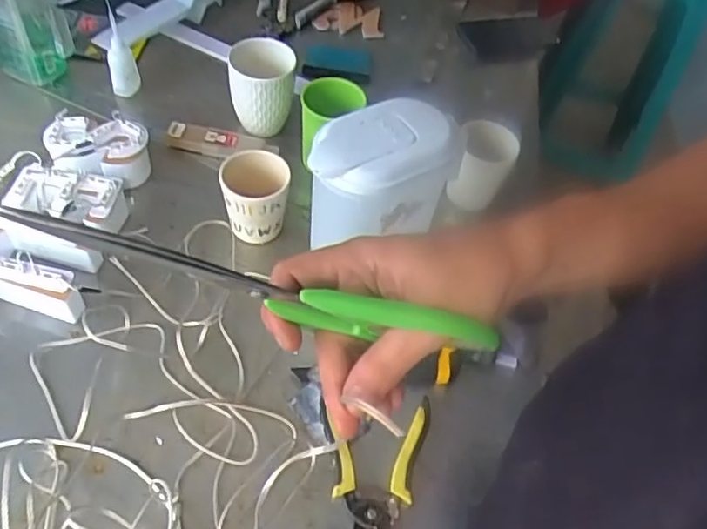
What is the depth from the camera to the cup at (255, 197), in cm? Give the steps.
Edge pixels: (255, 149), (255, 245)
True span across the view ≈ 10.5 cm
Span in pixels = 245 - 149 = 96 px
Focal length ≈ 610 px
Distance from the camera = focal length × true span / span in pixels = 610 × 10.5 / 96 = 66.7 cm
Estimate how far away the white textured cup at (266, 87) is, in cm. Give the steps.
Edge pixels: (262, 37), (262, 137)
True span across the view ≈ 12.6 cm
Span in pixels = 137 - 37 = 100 px
Distance from the camera = focal length × true span / span in pixels = 610 × 12.6 / 100 = 76.9 cm
